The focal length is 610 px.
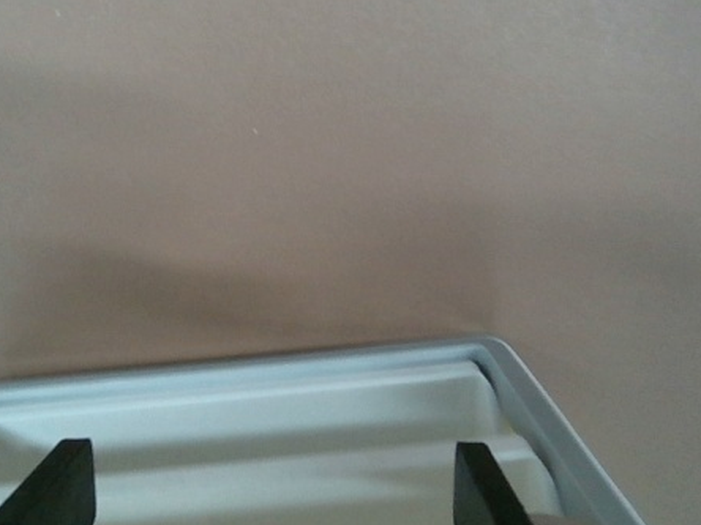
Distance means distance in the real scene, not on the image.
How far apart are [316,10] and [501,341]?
182 mm

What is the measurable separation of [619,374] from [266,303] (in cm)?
19.3

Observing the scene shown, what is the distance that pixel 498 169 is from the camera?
290 mm

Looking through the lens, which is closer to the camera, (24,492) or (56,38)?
(24,492)

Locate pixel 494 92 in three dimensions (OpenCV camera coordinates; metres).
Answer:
(0.065, -0.077, 0.277)

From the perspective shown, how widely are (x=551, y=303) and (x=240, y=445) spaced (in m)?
0.172

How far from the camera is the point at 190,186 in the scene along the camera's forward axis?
11.05 inches

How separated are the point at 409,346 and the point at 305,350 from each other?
5.3 cm

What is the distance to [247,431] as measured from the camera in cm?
30.1

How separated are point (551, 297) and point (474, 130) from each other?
9.7 centimetres

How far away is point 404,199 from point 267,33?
98 millimetres

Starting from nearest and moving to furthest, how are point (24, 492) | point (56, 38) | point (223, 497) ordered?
point (24, 492) → point (223, 497) → point (56, 38)

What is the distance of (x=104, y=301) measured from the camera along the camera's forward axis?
0.298 metres

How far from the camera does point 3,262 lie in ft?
0.937

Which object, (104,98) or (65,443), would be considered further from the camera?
(104,98)

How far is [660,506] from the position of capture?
14.66 inches

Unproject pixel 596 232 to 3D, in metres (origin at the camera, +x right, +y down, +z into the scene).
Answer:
(0.120, -0.015, 0.306)

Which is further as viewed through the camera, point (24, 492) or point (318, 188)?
point (318, 188)

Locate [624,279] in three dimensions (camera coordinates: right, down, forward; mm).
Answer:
(138, 9, 317)

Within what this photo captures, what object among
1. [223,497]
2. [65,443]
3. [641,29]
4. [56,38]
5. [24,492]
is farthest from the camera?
[641,29]

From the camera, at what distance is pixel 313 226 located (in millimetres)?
293

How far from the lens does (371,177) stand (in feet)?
0.940

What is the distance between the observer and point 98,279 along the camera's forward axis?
29.3cm
